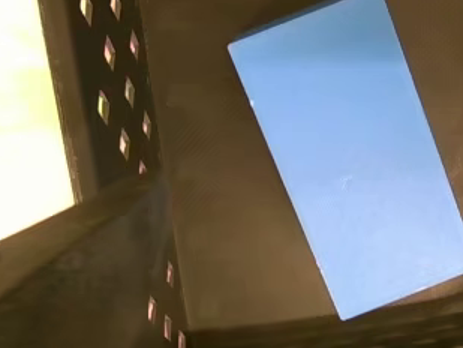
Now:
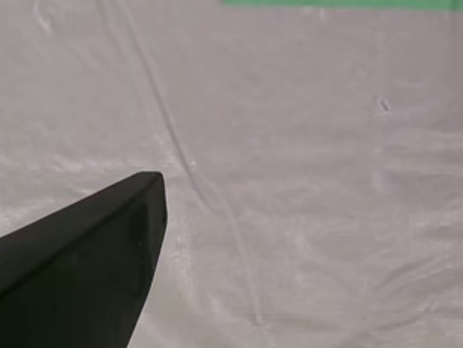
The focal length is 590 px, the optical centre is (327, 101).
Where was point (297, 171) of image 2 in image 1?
out of view
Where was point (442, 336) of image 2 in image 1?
out of view
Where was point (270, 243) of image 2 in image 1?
out of view
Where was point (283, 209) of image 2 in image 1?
out of view
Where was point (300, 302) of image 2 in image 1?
out of view
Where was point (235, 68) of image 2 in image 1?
out of view
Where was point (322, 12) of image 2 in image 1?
out of view
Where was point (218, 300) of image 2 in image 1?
out of view
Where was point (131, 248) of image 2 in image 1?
on the gripper
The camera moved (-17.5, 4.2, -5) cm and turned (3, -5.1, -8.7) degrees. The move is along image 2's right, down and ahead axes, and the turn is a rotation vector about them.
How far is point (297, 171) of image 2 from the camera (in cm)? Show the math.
In image 1: out of view, so can't triangulate
Depth by eye ≈ 25.3 cm
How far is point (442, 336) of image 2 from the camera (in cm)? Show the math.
In image 1: out of view, so can't triangulate
Depth by eye ≈ 26.1 cm
